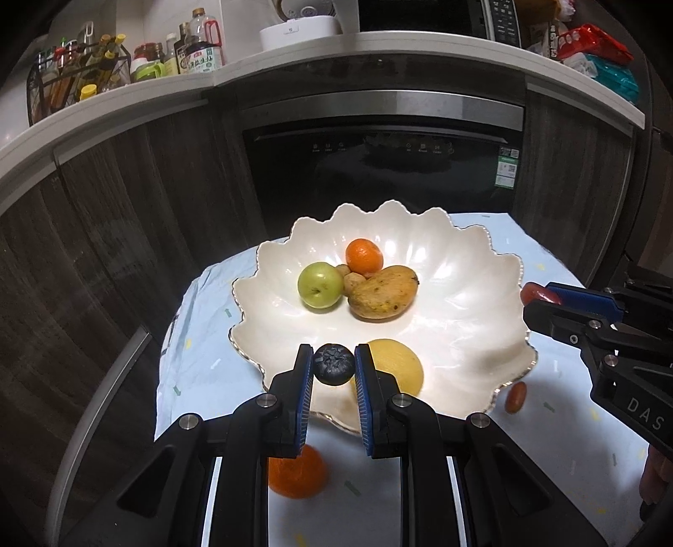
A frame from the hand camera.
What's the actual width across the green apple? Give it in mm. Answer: 48 mm
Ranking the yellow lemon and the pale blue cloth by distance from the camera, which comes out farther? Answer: the pale blue cloth
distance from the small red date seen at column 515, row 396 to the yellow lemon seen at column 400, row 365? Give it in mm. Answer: 122 mm
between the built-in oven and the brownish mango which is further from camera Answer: the built-in oven
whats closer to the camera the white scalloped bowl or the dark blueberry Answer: the dark blueberry
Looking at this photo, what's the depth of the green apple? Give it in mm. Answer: 256 mm
